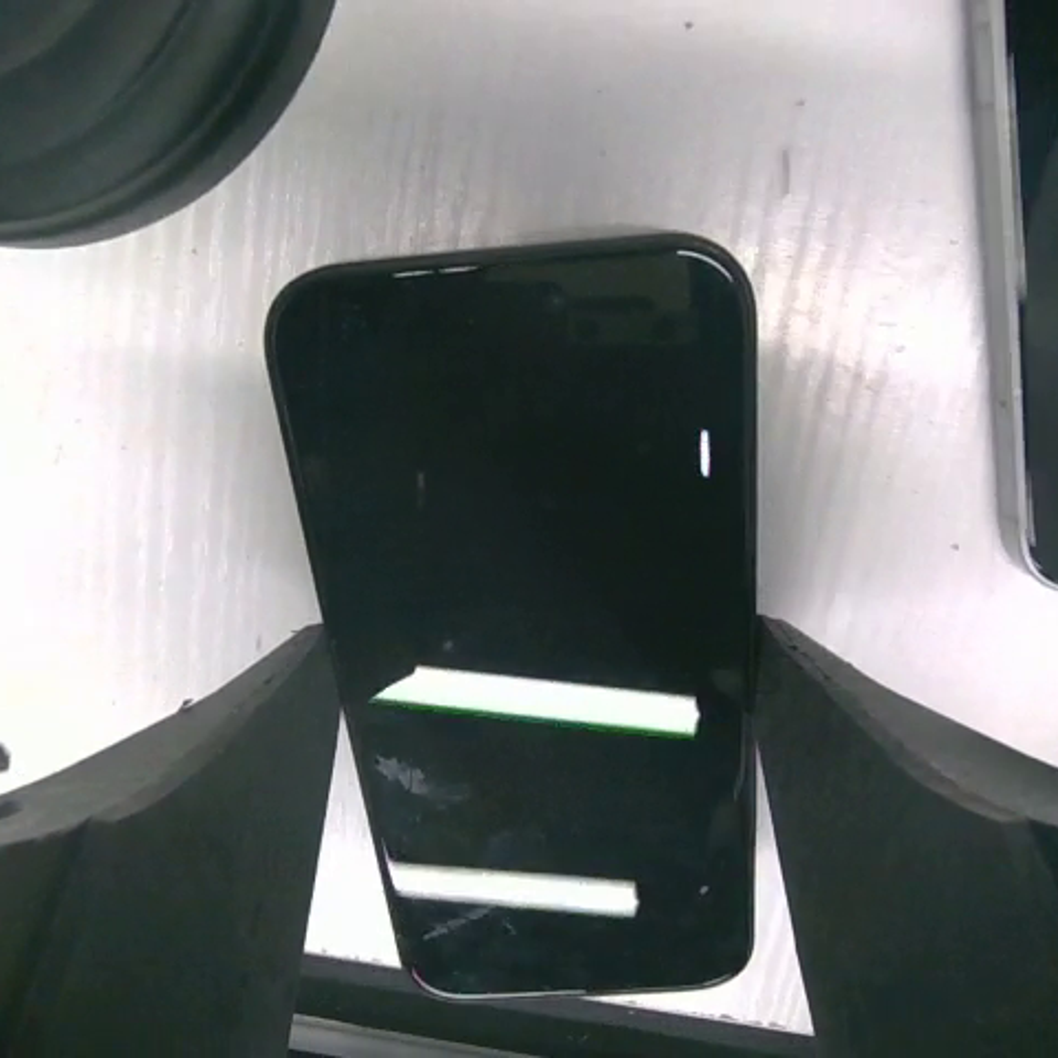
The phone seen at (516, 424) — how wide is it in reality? roughly 6.9 cm
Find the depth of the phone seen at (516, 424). I'd say 12.5 cm.
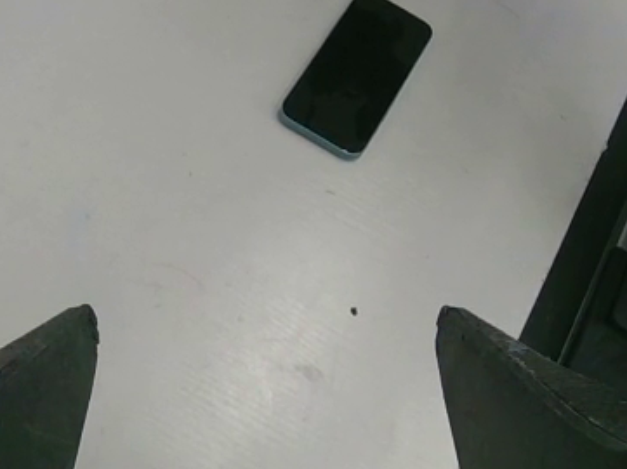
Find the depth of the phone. I'd say 51.3 cm.
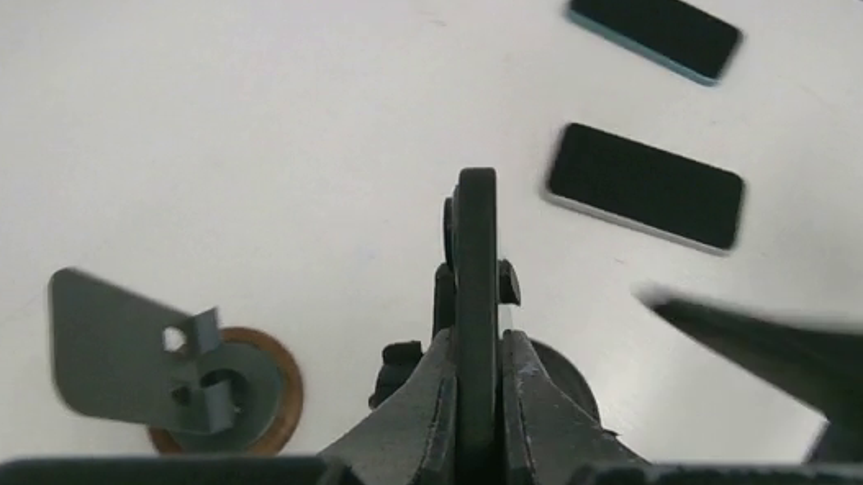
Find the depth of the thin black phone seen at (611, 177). I'd say 46.4 cm.
